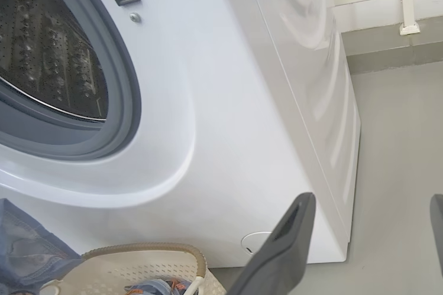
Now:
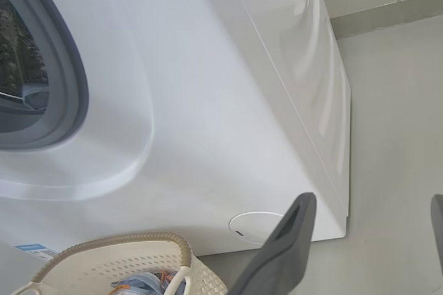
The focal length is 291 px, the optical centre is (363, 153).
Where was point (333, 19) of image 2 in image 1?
[350, 56]
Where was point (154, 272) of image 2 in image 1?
[165, 279]
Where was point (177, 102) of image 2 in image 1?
[217, 134]
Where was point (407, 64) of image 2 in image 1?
[415, 103]
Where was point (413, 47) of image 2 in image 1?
[422, 88]
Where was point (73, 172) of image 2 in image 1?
[112, 182]
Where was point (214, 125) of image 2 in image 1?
[244, 154]
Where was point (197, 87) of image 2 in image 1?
[235, 123]
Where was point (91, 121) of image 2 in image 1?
[139, 141]
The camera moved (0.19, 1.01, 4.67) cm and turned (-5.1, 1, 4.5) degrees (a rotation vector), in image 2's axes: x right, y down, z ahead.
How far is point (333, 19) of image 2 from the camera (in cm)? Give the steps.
In image 1: (350, 56)
Lens distortion: small
With the camera's turn undone = (350, 56) rotated by (5.1, -1, -4.5) degrees = (335, 28)
Parallax in y = 28 - 19 = 9 px, too small to triangulate
Depth ≈ 87.5 cm
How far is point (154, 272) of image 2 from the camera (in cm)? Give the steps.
In image 1: (165, 279)
Lens distortion: too large to triangulate
Depth ≈ 45.0 cm
